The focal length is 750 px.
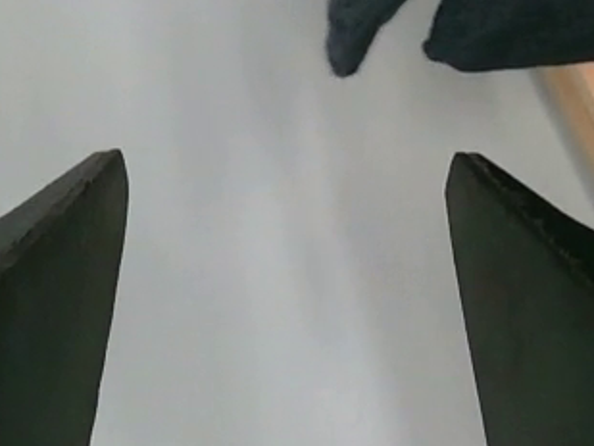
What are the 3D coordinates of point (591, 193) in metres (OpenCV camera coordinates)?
(0.154, -0.017, 0.373)

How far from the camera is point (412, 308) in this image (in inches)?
14.99

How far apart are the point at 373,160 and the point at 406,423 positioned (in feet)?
0.46

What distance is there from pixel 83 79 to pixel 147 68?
0.115 ft

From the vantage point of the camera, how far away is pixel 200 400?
37.7cm

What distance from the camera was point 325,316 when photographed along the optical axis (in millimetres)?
383

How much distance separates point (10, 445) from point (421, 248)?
30.8 cm

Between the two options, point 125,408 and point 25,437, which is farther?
point 125,408

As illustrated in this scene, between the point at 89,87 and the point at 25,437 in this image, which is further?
the point at 89,87

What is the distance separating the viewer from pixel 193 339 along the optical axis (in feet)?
1.26

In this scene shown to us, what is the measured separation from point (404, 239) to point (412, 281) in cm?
2.3

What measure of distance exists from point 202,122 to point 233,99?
0.84 inches

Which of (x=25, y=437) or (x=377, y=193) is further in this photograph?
(x=377, y=193)

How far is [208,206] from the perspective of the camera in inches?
15.52

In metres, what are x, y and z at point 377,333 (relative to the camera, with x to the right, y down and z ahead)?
(0.042, 0.055, 0.379)

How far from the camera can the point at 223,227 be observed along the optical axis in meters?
0.39

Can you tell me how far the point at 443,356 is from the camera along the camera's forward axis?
14.73 inches

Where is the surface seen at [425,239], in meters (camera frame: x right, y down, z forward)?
(0.069, 0.006, 0.387)

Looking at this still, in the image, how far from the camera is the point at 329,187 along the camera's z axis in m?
0.40

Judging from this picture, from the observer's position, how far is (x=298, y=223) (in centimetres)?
39.4
